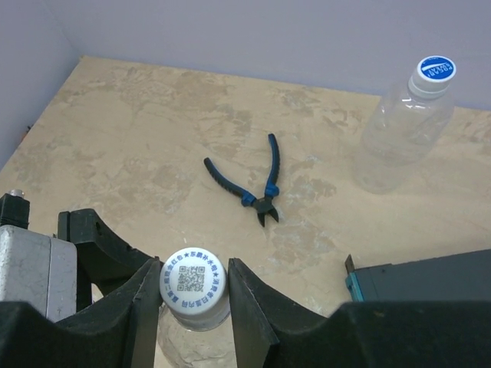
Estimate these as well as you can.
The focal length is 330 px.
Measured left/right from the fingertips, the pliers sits 9.4 cm right.
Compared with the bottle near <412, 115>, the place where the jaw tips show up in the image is lower.
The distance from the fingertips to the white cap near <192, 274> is 1.5 cm.
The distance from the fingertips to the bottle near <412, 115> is 28.8 cm.
